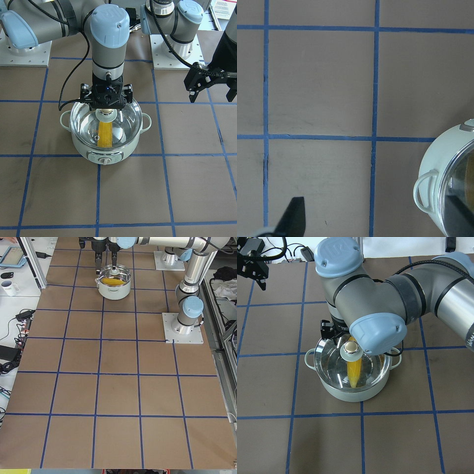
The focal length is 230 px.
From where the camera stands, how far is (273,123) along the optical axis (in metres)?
0.51

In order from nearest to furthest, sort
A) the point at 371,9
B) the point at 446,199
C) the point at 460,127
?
the point at 446,199 < the point at 460,127 < the point at 371,9

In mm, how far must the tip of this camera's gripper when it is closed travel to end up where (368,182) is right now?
363

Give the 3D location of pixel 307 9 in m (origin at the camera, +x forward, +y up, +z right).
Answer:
(0.491, 0.235, -0.104)

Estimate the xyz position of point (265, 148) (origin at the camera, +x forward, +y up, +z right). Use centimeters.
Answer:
(51.0, -6.7, -20.1)

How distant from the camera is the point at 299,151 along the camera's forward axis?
510 millimetres

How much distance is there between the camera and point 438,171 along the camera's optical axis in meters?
0.39

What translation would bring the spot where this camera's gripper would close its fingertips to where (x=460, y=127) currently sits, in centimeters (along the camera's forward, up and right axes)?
(27.0, 4.0, 18.7)

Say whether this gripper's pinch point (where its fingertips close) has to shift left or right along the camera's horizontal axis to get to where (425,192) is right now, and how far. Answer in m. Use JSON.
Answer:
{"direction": "right", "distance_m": 0.115}

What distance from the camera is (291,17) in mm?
493

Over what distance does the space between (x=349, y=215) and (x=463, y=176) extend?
0.26 m

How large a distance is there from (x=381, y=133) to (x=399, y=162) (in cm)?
7.5

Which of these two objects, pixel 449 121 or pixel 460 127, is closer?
pixel 460 127

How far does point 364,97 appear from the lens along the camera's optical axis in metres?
0.50

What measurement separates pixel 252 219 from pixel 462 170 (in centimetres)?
47.7

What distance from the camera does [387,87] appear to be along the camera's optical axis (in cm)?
50.0

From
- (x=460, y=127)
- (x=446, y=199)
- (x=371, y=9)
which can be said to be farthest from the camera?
(x=371, y=9)

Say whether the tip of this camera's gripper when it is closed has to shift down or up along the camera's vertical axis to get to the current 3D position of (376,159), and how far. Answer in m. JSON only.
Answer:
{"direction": "down", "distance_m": 0.033}

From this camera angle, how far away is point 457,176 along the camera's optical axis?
19.00 inches

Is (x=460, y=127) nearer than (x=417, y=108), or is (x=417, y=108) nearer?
(x=460, y=127)

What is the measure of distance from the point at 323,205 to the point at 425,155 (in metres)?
0.25

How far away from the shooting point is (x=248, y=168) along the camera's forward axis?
0.51 meters

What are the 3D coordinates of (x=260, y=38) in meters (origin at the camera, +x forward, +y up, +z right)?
(0.496, 0.175, -0.205)

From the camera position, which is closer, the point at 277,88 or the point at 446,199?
the point at 446,199

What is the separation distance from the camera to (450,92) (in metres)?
0.50

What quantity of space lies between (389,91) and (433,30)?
0.16 metres
